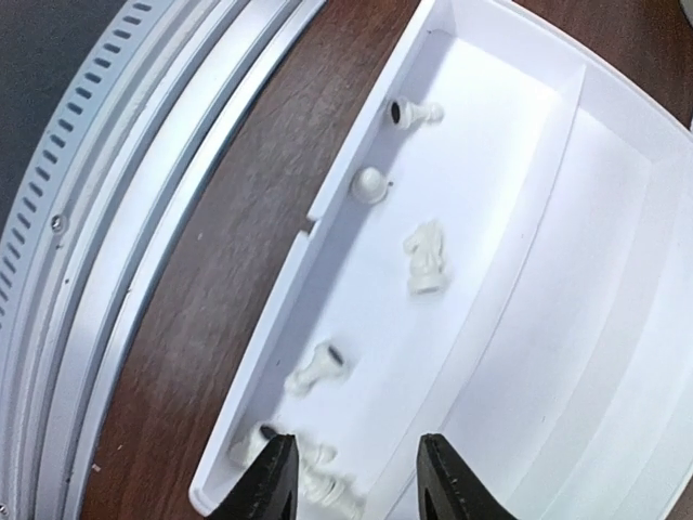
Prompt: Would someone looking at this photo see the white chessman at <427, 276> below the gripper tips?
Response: No.

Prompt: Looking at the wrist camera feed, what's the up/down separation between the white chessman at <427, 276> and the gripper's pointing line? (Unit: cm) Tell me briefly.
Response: 1.2 centimeters up in the tool frame.

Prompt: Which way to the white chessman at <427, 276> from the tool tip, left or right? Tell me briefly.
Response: For the white chessman at <427, 276>, it's right.

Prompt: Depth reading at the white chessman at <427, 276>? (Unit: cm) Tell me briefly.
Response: 16.7 centimeters.

